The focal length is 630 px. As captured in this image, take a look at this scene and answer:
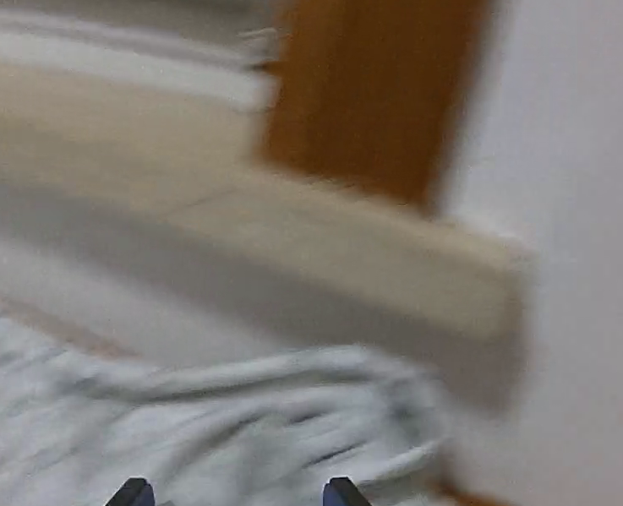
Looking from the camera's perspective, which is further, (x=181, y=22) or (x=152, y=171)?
(x=181, y=22)

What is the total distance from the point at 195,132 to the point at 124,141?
2.8 cm

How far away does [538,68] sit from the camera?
218 mm

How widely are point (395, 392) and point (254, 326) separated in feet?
0.345

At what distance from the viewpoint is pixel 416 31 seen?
0.217 m

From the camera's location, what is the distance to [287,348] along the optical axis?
28.0 cm

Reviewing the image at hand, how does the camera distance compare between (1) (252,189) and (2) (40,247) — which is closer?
(1) (252,189)

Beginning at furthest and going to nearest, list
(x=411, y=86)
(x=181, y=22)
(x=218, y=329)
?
(x=181, y=22) > (x=218, y=329) > (x=411, y=86)

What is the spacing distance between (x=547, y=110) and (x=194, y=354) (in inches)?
7.52

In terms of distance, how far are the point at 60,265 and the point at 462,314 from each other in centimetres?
20.1

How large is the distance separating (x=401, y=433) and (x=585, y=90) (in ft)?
0.461

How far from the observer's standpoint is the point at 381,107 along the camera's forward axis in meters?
0.227

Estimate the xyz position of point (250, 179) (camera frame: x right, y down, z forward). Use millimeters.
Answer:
(-21, -26, 223)

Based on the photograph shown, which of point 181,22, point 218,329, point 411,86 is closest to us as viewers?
point 411,86

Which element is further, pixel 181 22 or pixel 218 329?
pixel 181 22

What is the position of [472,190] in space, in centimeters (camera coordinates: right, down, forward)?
(6.1, -2.5, 23.7)

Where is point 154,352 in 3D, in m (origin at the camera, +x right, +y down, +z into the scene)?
(-0.077, 0.048, 0.302)

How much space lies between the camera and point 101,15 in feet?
1.188

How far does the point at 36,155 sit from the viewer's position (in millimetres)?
245

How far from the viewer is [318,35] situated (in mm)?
226

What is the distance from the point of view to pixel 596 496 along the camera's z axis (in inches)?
9.96

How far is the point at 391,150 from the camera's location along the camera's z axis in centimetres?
23.1

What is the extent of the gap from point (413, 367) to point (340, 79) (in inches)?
4.79
